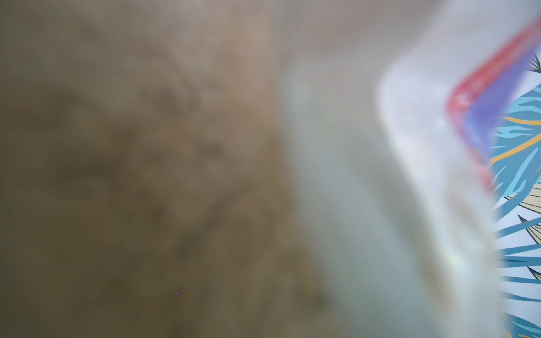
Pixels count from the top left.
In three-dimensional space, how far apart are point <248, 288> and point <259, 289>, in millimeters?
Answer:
Roughly 6 mm
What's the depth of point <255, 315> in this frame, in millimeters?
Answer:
Roughly 59 mm
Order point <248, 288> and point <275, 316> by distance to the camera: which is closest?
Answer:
Point <275, 316>
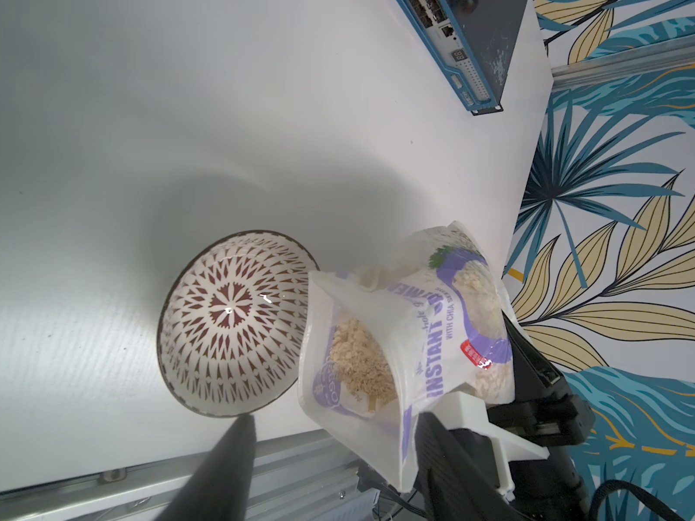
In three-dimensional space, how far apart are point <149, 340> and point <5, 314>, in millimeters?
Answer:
Roughly 70 mm
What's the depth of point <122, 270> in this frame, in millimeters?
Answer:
Roughly 176 mm
